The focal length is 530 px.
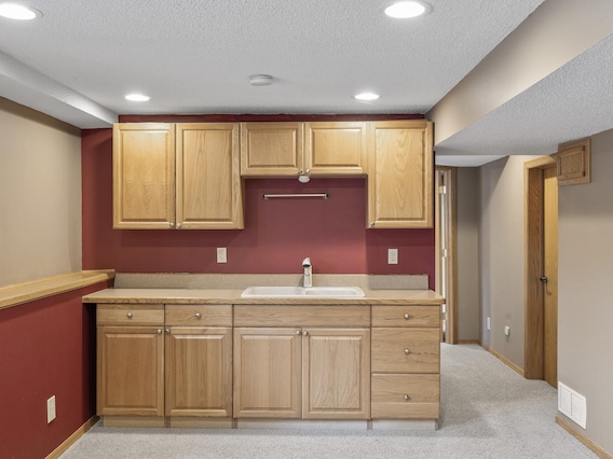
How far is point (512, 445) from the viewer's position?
3228mm

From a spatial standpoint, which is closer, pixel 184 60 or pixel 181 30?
pixel 181 30

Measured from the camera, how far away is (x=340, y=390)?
340 cm

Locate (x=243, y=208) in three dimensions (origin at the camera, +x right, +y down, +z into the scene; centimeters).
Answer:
(-45, -15, 380)

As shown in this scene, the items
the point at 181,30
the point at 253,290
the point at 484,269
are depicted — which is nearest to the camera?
the point at 181,30

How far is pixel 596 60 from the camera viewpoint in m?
1.77

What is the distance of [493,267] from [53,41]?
176 inches

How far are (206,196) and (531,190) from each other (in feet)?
9.26

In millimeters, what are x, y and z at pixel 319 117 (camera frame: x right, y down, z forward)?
(100, -828, 3908)

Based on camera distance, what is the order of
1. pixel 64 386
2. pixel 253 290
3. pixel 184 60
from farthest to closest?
1. pixel 253 290
2. pixel 64 386
3. pixel 184 60

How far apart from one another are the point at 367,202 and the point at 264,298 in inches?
39.3

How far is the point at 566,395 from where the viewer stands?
3.46 m

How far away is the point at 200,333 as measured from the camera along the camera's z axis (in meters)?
3.42

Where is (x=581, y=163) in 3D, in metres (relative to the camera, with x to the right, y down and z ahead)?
(1.71, -0.41, 3.28)

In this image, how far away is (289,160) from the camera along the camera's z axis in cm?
364

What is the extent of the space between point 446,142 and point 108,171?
245cm

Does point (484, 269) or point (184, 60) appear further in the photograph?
point (484, 269)

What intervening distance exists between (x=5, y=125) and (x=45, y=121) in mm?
445

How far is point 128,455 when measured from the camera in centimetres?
308

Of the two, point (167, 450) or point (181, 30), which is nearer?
point (181, 30)

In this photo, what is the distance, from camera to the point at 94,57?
2627mm

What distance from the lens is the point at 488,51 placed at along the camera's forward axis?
2.50 meters

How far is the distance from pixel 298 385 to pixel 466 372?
2.09m
